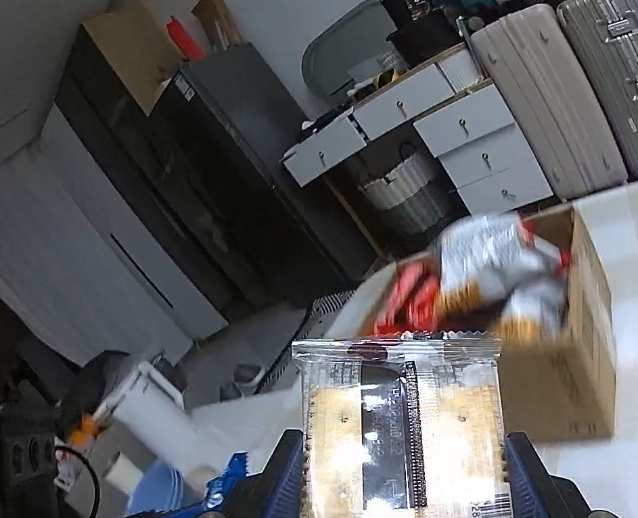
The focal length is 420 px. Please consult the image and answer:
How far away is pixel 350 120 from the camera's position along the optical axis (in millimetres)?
1586

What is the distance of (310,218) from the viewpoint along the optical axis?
6.457 feet

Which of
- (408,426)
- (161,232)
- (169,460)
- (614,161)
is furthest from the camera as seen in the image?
(161,232)

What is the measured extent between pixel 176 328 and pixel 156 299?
29.7 centimetres

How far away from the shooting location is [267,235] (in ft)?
7.077

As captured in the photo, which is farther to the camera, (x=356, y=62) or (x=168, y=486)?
(x=356, y=62)

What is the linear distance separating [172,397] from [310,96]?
1692 mm

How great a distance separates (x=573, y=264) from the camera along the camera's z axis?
0.720ft

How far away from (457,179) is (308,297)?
107.7cm

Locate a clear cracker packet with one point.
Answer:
(403, 473)

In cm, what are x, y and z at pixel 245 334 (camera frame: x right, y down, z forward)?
(-48.7, 47.7, 267.6)

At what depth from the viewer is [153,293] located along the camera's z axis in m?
3.179

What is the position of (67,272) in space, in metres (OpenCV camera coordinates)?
(-2.064, -0.002, 2.939)

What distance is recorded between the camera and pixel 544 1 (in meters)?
1.107

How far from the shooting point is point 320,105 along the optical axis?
6.986ft

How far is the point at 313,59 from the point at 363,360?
212.2cm

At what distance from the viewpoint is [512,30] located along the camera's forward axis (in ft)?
3.745

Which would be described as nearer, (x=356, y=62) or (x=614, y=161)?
(x=614, y=161)
